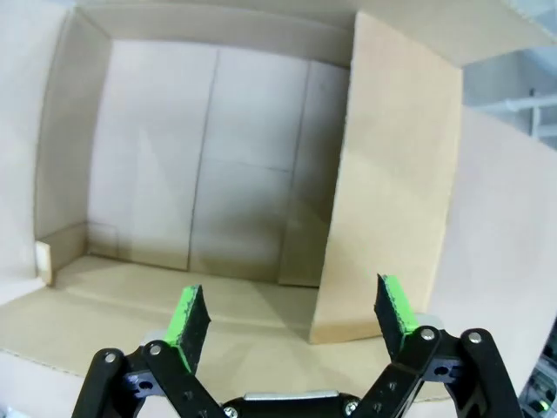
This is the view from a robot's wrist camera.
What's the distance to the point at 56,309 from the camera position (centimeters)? 18.3 cm.
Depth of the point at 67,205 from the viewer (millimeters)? 264 mm.
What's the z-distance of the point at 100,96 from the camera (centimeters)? 28.9 cm.
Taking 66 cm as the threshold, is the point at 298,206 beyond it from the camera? No.
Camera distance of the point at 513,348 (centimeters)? 41.7 cm.
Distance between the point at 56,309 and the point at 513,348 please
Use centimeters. 64.7 cm.
